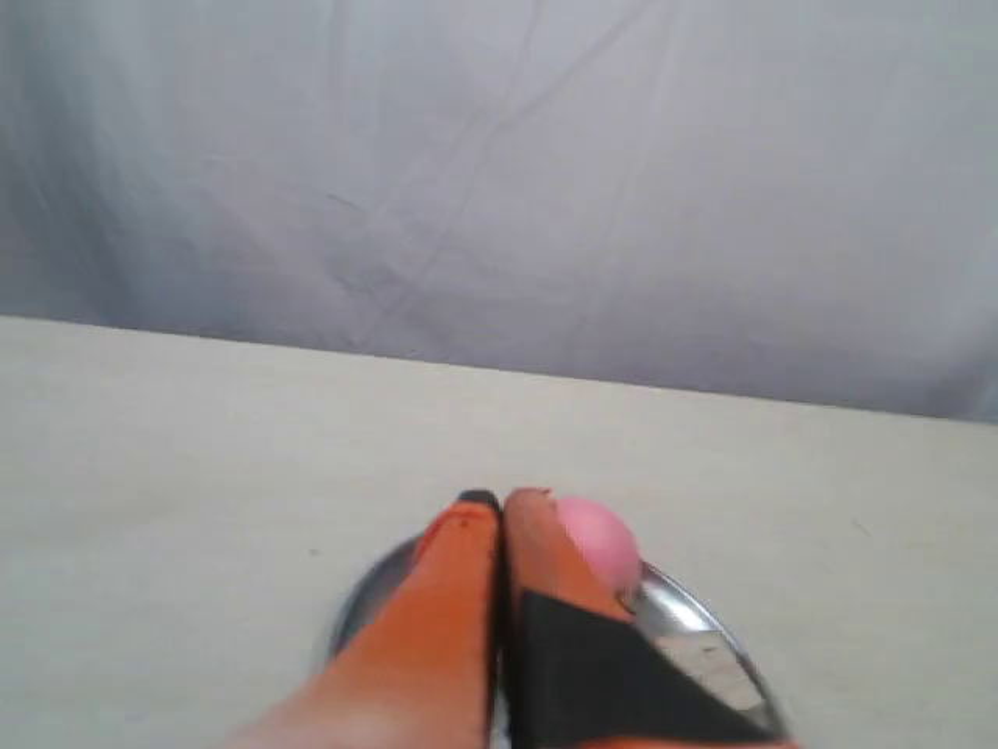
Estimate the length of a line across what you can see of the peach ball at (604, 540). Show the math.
True size ≈ 6.4 cm
Edge pixels: (575, 497), (636, 586)
Size in the image = √((636 - 575)² + (586 - 497)²) = 108 px
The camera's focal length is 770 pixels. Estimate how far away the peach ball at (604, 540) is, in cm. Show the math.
Distance = focal length · true size / size in the image = 770 · 6.4 / 108 = 45.6 cm
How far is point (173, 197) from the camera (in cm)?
76.4
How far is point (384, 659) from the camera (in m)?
0.072
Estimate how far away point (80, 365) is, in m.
0.598
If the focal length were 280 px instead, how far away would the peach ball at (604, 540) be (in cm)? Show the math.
Distance = focal length · true size / size in the image = 280 · 6.4 / 108 = 16.6 cm
